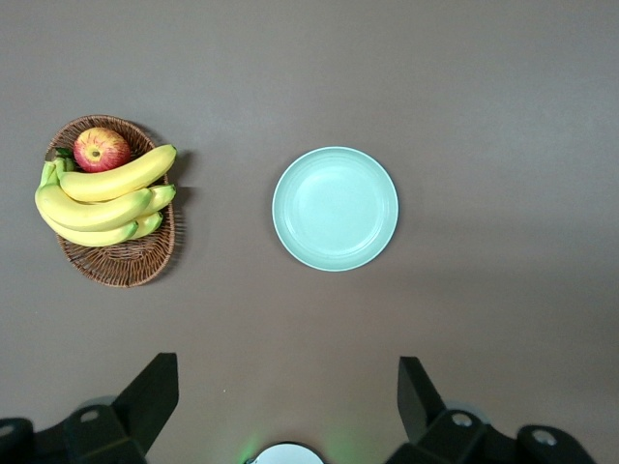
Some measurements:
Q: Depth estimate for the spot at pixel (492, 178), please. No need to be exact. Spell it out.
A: sixty centimetres
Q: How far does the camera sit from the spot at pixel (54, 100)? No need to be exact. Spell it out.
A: sixty-one centimetres
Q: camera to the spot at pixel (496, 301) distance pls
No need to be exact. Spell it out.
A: sixty-three centimetres
